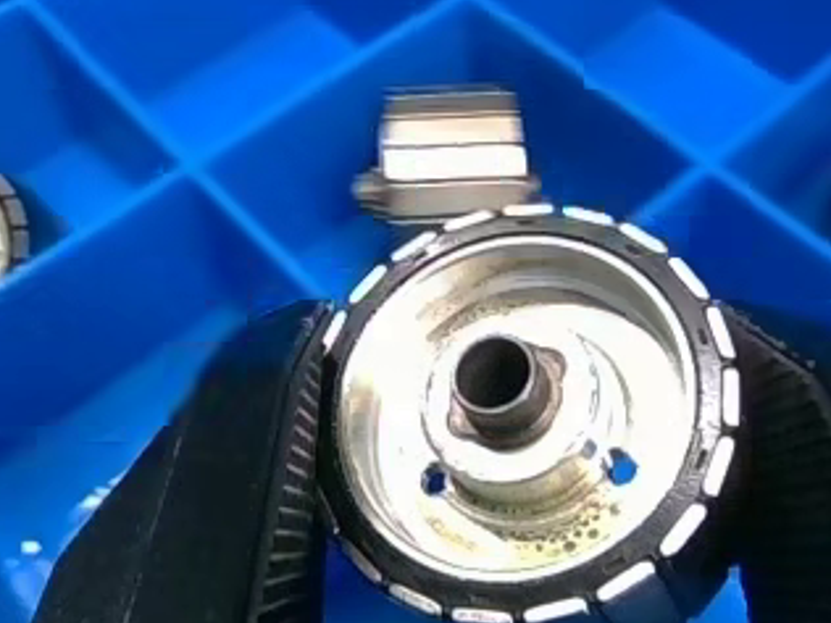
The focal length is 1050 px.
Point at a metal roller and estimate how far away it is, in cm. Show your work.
Pixel: (527, 424)
Edges: (331, 426), (735, 444)
Size in the image = √((735 - 331)² + (444 - 426)²) = 404 px
True size ≈ 3.3 cm
Distance from the camera = focal length · true size / size in the image = 1050 · 3.3 / 404 = 8.6 cm
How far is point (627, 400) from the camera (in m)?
0.085
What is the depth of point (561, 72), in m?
0.168
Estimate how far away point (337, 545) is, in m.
0.087
